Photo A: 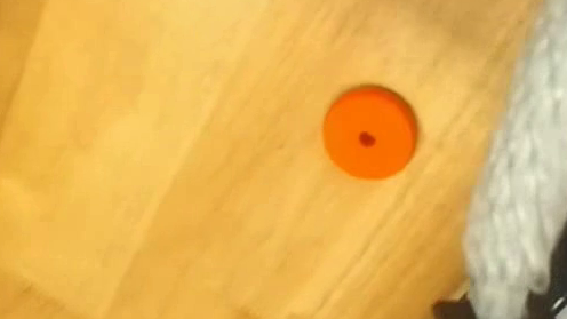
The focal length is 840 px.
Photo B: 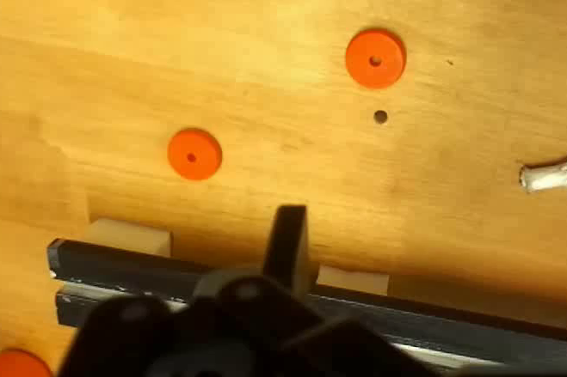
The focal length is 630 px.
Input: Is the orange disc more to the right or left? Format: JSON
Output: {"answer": "right"}
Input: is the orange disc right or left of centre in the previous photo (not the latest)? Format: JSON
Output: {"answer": "right"}
